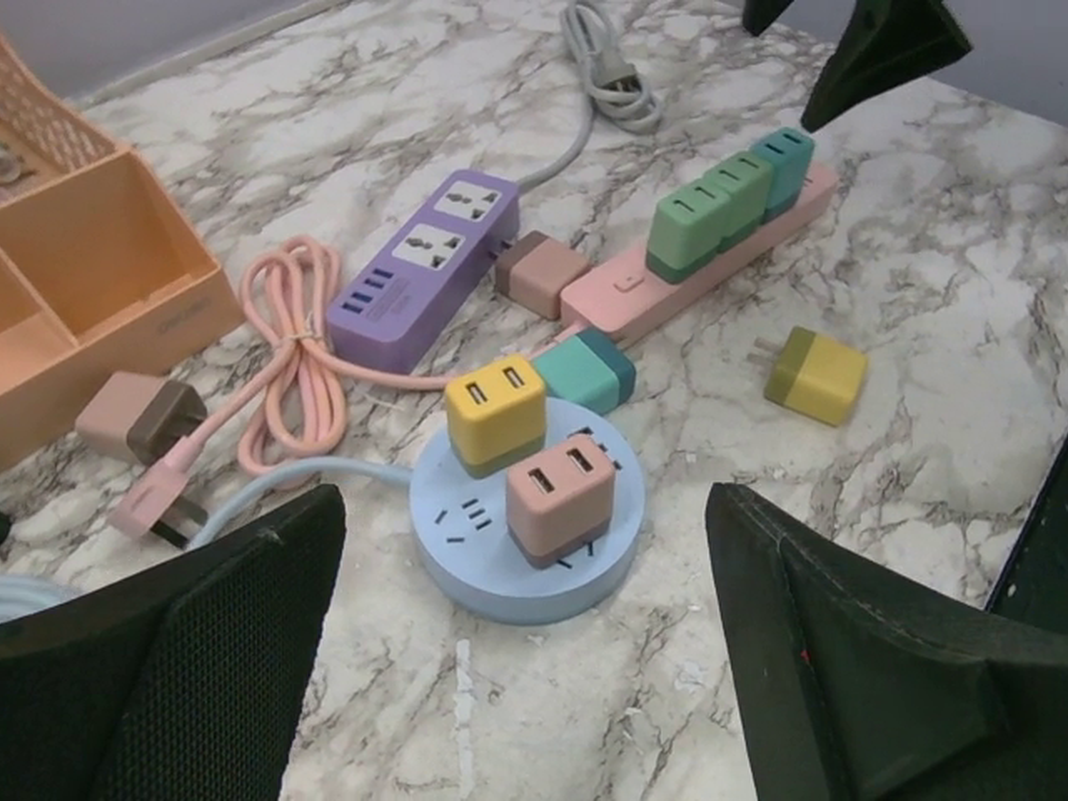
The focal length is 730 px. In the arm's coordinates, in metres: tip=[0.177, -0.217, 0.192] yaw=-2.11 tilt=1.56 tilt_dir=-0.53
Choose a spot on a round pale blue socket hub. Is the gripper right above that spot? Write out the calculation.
Round pale blue socket hub: pixel (511, 593)
Going straight down, the gripper lands at: (529, 742)
Error right in the picture ≈ -0.008 m
Error up in the picture ≈ 0.051 m
Picture right, in the arm's axes = (cos(yaw), sin(yaw)) = (cos(-2.11), sin(-2.11)) = (-0.513, -0.858)
Picture up, in the arm's axes = (-sin(yaw), cos(yaw)) = (0.858, -0.513)
Move = error right × picture right + error up × picture up = -0.008 × (-0.513, -0.858) + 0.051 × (0.858, -0.513) = (0.048, -0.019) m
New position = tip + move = (0.177, -0.217) + (0.048, -0.019) = (0.225, -0.236) m
Distance to move = √(0.048² + (-0.019)²) = 0.052 m
Lined up (within 0.02 m)? 0.052 ≥ 0.02, so no
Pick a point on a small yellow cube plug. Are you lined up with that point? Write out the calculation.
Small yellow cube plug: pixel (816, 366)
Going straight down, the gripper lands at: (529, 742)
Error right in the picture ≈ 0.149 m
Error up in the picture ≈ 0.181 m
Picture right, in the arm's axes = (cos(yaw), sin(yaw)) = (cos(-2.11), sin(-2.11)) = (-0.513, -0.858)
Picture up, in the arm's axes = (-sin(yaw), cos(yaw)) = (0.858, -0.513)
Move = error right × picture right + error up × picture up = 0.149 × (-0.513, -0.858) + 0.181 × (0.858, -0.513) = (0.079, -0.221) m
New position = tip + move = (0.177, -0.217) + (0.079, -0.221) = (0.256, -0.438) m
Distance to move = √(0.079² + (-0.221)²) = 0.235 m
Lined up (within 0.02 m)? 0.235 ≥ 0.02, so no
